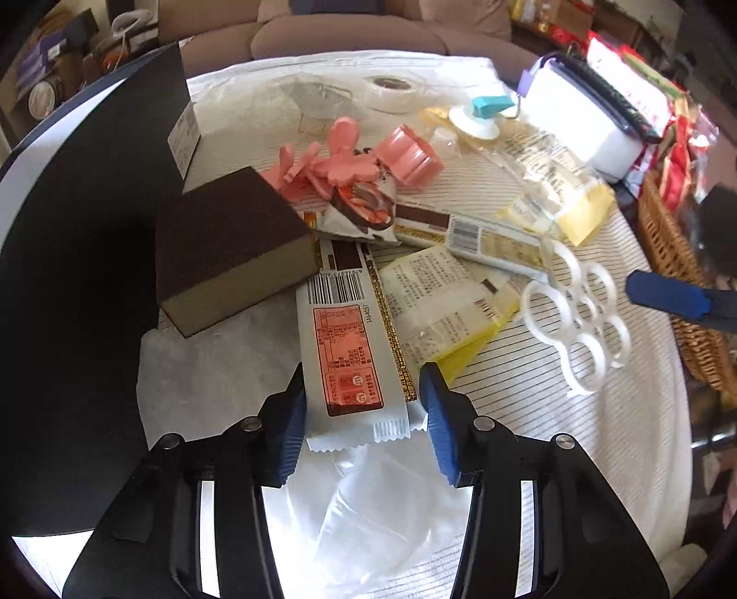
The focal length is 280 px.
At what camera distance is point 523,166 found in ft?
0.627

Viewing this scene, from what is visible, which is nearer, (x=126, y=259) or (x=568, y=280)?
(x=126, y=259)

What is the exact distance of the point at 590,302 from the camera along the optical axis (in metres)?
0.158

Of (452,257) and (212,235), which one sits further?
(452,257)

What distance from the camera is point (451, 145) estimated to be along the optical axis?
0.724ft

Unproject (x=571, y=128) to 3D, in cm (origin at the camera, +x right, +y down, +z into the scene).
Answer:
(26.0, -21.4, 24.2)

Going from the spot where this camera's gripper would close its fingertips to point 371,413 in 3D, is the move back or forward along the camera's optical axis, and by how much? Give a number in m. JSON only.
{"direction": "back", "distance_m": 0.034}

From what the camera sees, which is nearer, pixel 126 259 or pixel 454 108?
pixel 126 259

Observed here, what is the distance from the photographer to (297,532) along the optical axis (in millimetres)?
84

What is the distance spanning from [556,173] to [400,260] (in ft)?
0.501

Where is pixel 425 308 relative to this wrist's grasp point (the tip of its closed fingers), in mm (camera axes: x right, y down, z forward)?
(30, -30, 10)

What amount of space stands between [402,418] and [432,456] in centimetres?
3.0

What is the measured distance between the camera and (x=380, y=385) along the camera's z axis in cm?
10.2

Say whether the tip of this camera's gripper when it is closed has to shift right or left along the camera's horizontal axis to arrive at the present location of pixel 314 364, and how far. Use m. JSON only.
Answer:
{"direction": "left", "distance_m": 0.019}

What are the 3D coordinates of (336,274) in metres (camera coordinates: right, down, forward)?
(-0.014, -0.011, 0.133)

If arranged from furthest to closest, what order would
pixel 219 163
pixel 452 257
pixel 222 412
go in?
pixel 219 163 → pixel 452 257 → pixel 222 412

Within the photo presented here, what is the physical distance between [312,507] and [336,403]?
0.047 m

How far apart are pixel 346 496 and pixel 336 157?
0.190 metres

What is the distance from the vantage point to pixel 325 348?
0.109 metres

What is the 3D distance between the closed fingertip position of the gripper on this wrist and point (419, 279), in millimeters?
55

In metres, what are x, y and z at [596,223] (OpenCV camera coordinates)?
(0.171, -0.055, 0.154)

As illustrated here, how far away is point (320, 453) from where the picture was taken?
3.89 inches

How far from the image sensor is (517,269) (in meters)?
0.158

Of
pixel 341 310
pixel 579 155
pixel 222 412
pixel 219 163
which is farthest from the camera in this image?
pixel 579 155

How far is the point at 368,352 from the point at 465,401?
4.2cm

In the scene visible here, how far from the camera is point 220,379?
0.100 m

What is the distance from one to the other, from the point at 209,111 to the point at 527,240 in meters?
0.361
